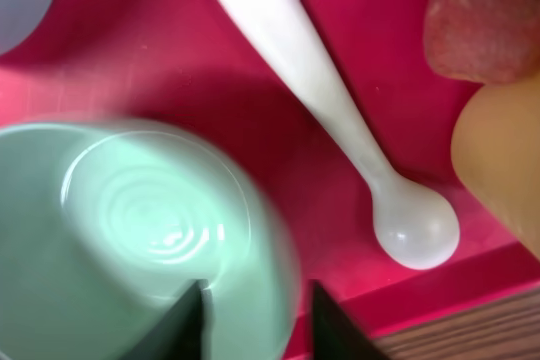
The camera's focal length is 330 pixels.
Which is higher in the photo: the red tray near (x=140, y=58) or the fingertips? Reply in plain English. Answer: The red tray near (x=140, y=58) is higher in the photo.
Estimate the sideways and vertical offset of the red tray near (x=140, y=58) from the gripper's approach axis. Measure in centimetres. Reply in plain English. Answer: Move the gripper 4.4 cm to the left and 6.0 cm up.
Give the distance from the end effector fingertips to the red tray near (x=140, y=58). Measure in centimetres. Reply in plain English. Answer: It measures 9.6 cm.
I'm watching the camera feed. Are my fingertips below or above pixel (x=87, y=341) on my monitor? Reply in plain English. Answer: The fingertips appear above pixel (x=87, y=341) in the image.
